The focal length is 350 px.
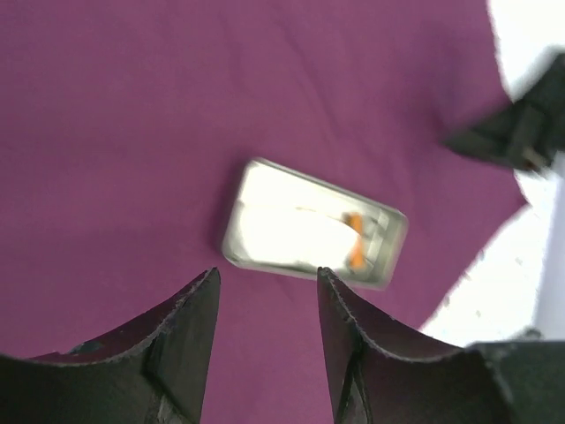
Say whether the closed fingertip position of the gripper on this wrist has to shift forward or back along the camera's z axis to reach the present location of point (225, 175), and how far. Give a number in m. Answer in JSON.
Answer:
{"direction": "forward", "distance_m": 0.136}

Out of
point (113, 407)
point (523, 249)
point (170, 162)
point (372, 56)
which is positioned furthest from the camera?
point (523, 249)

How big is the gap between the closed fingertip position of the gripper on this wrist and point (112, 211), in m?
0.154

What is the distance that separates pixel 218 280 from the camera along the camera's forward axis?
5.67 inches

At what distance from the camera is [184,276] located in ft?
0.925

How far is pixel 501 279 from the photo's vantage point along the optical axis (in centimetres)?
58.8

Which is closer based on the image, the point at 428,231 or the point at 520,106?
the point at 520,106

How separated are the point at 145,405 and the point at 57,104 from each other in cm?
21.9

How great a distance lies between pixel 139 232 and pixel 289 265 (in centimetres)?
14.0

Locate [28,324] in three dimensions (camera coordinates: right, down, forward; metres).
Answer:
(-0.176, 0.074, 0.230)

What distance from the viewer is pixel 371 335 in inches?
3.05

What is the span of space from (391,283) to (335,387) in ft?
1.136

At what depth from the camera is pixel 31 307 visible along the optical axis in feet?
0.751

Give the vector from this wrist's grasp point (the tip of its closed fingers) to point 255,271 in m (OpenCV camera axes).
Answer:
(-0.022, 0.028, 0.169)

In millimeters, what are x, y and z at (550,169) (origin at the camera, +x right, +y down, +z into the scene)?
(239, -42, 310)

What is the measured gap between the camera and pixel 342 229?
0.361 meters

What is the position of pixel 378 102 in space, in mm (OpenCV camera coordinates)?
(94, -117, 357)

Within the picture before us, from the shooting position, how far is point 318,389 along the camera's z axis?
0.393 m

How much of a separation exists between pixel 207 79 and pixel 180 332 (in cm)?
22.2

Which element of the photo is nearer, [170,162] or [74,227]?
[74,227]

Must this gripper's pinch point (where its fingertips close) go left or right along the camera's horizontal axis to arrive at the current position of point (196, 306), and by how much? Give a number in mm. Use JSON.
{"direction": "left", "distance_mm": 20}

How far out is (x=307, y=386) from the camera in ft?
1.255

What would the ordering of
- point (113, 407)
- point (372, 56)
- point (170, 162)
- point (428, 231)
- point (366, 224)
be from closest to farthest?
point (113, 407) → point (170, 162) → point (372, 56) → point (366, 224) → point (428, 231)

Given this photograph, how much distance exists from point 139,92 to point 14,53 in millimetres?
69

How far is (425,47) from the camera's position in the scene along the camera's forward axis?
1.240ft

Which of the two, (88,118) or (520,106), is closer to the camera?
(88,118)

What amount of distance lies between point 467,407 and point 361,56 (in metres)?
0.348
